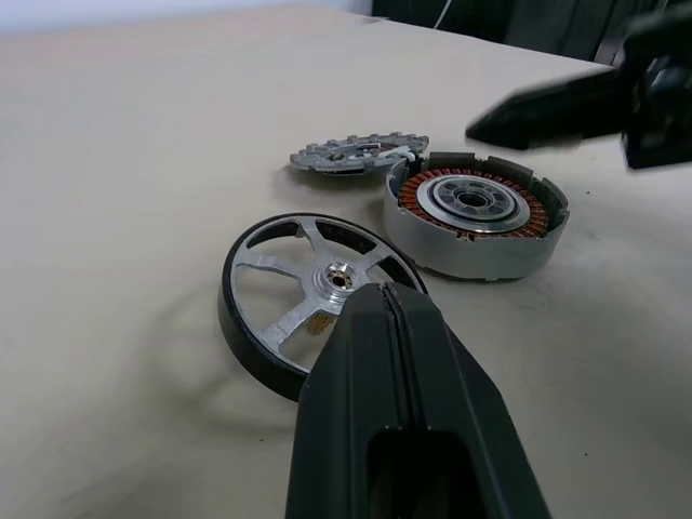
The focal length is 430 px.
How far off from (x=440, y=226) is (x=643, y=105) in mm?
96

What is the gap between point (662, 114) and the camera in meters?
0.170

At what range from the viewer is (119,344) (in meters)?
0.147

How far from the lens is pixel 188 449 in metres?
0.120

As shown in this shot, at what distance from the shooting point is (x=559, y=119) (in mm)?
193

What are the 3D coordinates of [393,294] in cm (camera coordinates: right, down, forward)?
(0.9, 0.6, 8.5)

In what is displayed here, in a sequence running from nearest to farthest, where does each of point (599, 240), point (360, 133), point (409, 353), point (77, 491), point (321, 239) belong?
1. point (409, 353)
2. point (77, 491)
3. point (321, 239)
4. point (599, 240)
5. point (360, 133)

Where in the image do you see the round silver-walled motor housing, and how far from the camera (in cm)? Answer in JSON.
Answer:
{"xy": [473, 212], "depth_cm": 20.0}

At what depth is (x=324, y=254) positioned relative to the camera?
0.156 m

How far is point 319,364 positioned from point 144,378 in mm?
95

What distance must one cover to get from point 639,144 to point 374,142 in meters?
0.137

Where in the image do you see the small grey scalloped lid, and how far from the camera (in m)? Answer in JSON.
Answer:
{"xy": [355, 154], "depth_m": 0.249}

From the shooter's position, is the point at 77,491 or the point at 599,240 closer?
the point at 77,491

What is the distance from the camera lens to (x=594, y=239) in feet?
0.728

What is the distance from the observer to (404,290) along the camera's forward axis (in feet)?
0.288

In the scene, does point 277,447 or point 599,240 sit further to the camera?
point 599,240

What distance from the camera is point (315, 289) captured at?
0.465 feet

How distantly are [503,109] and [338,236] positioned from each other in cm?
10.4

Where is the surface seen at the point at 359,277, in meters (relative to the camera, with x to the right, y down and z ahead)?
(0.004, 0.005, 0.152)
